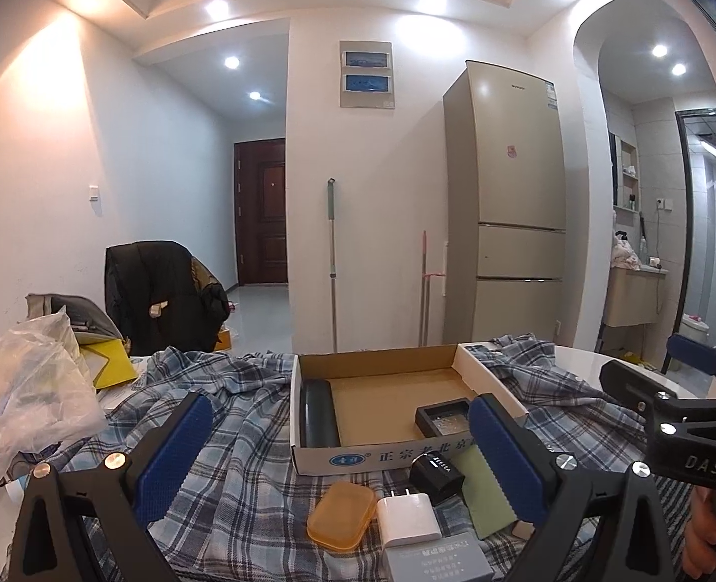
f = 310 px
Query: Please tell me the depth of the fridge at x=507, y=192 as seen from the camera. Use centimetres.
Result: Approx. 126.9 cm
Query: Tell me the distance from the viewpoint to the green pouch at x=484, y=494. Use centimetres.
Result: Approx. 20.1 cm
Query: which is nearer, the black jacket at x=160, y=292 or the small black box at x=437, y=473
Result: The small black box
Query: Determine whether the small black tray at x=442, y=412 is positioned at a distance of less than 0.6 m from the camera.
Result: Yes
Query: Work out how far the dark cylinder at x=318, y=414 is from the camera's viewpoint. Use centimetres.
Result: Approx. 32.4 cm
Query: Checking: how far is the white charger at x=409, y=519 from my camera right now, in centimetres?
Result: Approx. 17.6 cm
